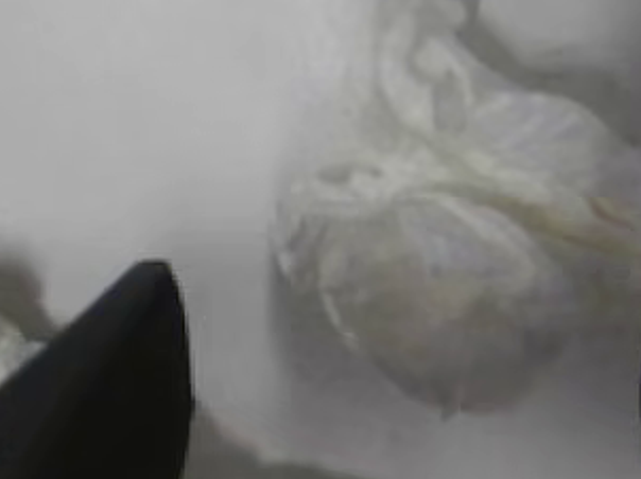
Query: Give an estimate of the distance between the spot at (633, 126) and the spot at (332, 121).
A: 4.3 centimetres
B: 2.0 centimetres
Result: A
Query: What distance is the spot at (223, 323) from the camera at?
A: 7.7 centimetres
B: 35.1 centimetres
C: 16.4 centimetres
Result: C
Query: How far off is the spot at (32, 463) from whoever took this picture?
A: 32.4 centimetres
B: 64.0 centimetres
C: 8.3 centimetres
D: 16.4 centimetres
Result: C
